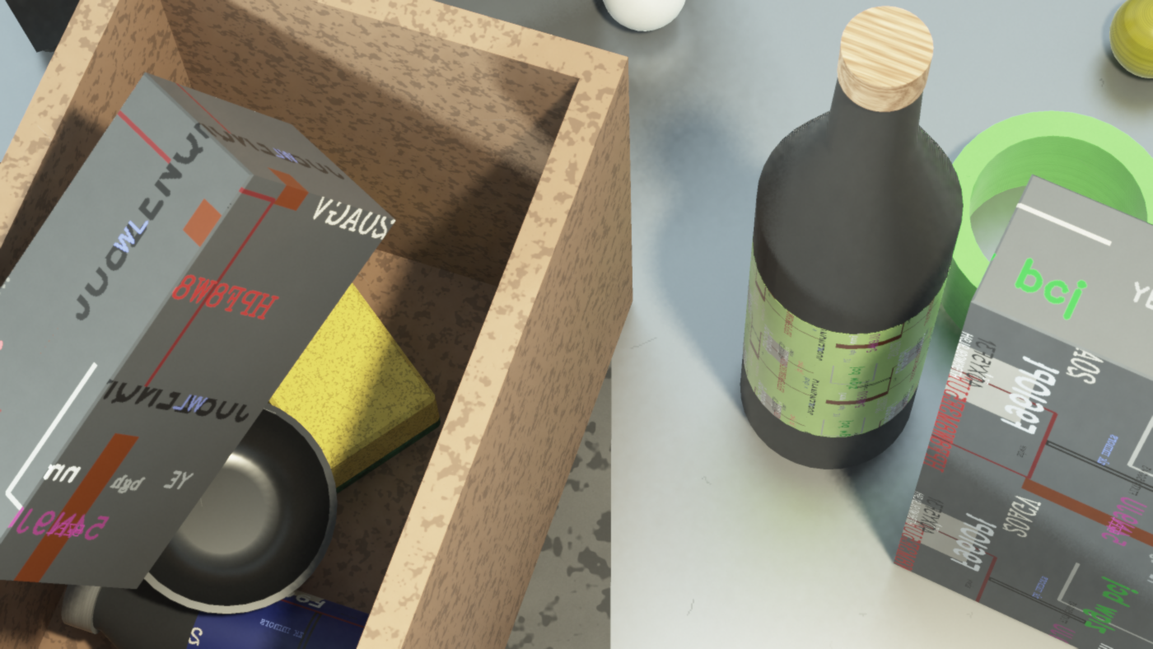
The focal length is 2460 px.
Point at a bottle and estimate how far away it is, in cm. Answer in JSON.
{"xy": [850, 256], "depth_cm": 87.8}
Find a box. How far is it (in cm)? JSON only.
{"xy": [161, 325], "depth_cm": 79.4}
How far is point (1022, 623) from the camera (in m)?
1.031
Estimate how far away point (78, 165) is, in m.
0.917
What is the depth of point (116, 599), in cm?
99.7
